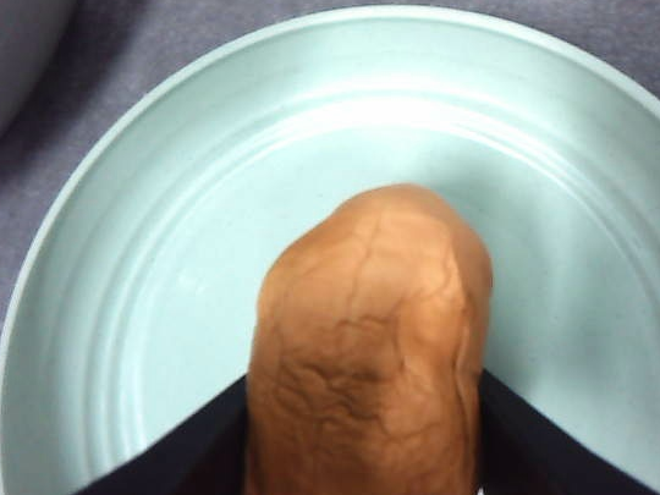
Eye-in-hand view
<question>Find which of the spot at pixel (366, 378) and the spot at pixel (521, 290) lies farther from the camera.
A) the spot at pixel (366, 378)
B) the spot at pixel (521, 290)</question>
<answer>B)</answer>
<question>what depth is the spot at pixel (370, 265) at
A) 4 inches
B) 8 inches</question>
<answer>A)</answer>
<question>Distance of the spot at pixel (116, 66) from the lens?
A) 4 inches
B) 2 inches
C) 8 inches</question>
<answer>C)</answer>
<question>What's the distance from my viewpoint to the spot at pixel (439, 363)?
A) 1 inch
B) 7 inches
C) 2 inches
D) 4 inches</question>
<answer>D)</answer>
